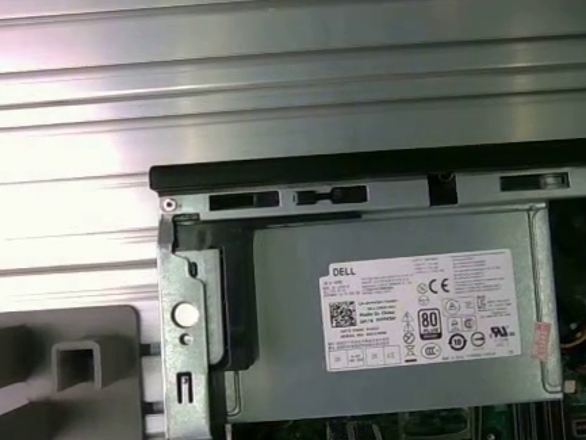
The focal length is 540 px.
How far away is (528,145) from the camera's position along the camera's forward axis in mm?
204

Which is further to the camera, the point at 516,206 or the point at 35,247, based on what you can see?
the point at 35,247

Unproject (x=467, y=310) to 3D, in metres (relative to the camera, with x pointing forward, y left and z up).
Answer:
(0.208, -0.069, -0.036)

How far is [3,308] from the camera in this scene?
379mm

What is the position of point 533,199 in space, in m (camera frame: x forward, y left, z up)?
(0.205, -0.094, 0.008)

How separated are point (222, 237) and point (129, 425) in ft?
0.726

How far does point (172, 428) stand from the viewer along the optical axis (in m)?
0.194

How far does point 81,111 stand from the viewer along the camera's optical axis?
39.0 cm

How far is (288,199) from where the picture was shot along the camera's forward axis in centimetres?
20.6

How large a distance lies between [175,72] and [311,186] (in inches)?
8.86

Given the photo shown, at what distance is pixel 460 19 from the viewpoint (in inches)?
15.11

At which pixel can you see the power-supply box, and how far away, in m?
(406, 317), 0.209 m

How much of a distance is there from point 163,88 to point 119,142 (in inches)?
1.94

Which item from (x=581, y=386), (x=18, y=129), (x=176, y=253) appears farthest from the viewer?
(x=18, y=129)

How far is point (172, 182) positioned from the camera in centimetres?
20.5

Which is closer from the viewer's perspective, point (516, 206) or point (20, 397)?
point (516, 206)

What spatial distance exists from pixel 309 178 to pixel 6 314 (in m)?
0.278

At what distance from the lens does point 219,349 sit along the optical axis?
0.651ft
